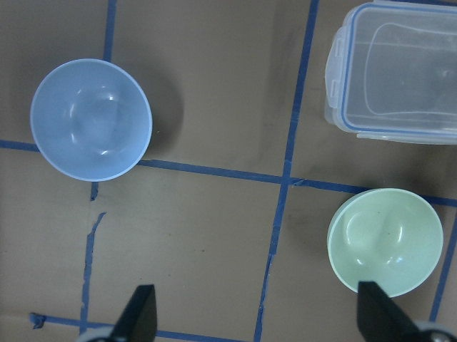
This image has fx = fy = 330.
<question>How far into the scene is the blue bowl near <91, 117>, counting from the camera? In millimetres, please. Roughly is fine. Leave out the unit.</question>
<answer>424</answer>
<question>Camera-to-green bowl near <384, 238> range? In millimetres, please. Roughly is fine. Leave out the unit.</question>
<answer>440</answer>
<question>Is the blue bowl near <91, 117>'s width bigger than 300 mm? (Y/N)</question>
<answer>N</answer>
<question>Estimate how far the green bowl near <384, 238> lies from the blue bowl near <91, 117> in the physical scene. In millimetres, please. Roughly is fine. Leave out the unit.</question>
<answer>414</answer>
